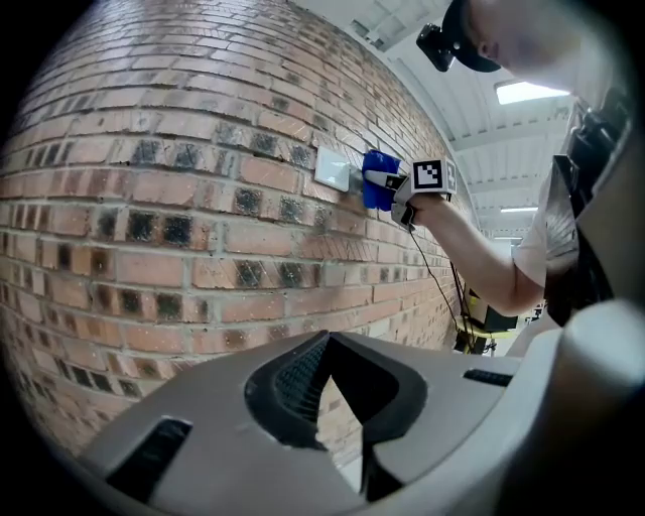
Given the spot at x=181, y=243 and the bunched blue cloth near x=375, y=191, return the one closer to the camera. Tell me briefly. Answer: the spot at x=181, y=243
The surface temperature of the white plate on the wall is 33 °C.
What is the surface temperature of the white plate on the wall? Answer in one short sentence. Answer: The white plate's surface temperature is 33 °C.
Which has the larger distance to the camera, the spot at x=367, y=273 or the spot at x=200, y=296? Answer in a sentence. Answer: It's the spot at x=367, y=273.
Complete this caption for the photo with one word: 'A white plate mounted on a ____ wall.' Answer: brick
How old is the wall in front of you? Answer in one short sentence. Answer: I can't tell the wall's age from this photo.
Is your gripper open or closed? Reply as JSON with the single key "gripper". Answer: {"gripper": "open"}
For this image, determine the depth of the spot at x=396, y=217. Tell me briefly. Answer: Roughly 12.5 in.
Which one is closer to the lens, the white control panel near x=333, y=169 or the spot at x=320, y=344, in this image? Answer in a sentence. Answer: The spot at x=320, y=344 is nearer the lens.
